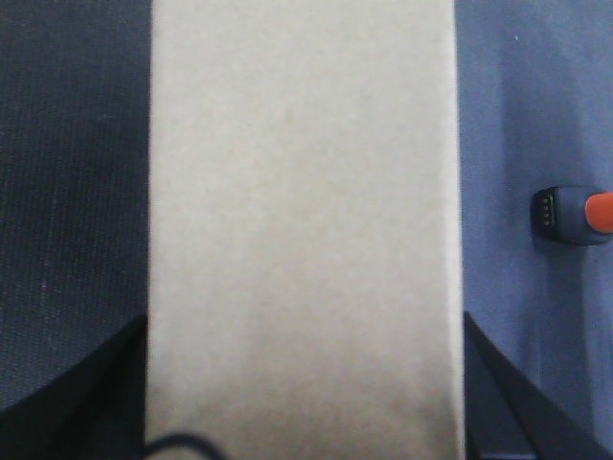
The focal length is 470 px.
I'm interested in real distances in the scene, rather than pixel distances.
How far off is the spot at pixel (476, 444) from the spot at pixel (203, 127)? 66 mm
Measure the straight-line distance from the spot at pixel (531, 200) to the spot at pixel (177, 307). 404 mm
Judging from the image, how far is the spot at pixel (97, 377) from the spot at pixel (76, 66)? 209 mm
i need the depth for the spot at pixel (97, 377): 77 mm
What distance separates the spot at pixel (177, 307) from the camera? 80 mm
